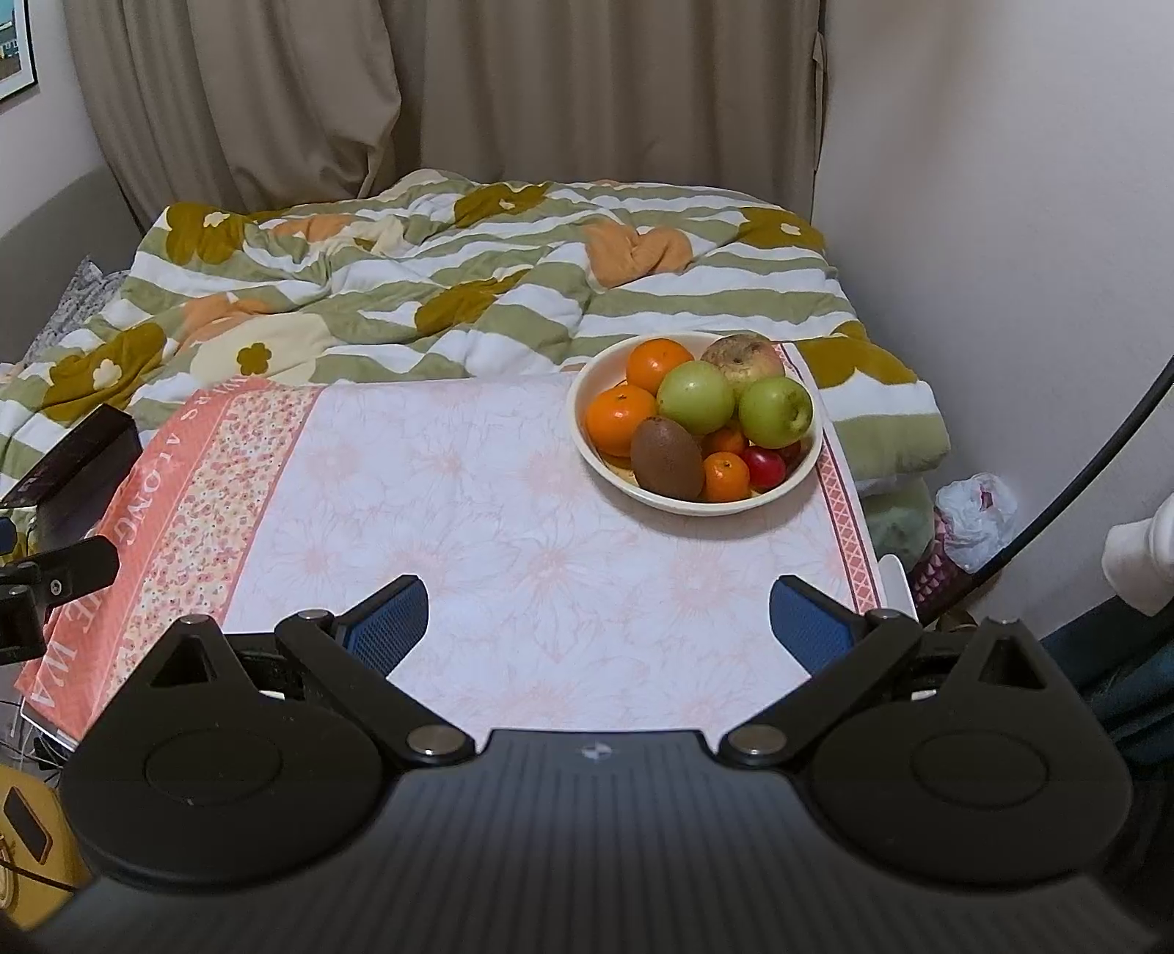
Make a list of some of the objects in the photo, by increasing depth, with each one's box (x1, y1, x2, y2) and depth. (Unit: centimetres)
1. brown round fruit: [631, 417, 705, 500], 35.4 cm
2. green apple: [738, 376, 814, 450], 35.7 cm
3. orange fruit: [704, 451, 750, 503], 36.7 cm
4. green apple: [657, 360, 737, 435], 36.9 cm
5. orange fruit: [704, 423, 748, 456], 39.0 cm
6. orange fruit: [584, 384, 657, 458], 39.2 cm
7. orange fruit: [626, 338, 694, 395], 42.9 cm
8. white bowl: [566, 331, 823, 517], 45.9 cm
9. white plastic bag: [936, 473, 1018, 574], 67.5 cm
10. striped floral blanket: [0, 170, 949, 495], 99.0 cm
11. beige curtain: [65, 0, 823, 222], 102.0 cm

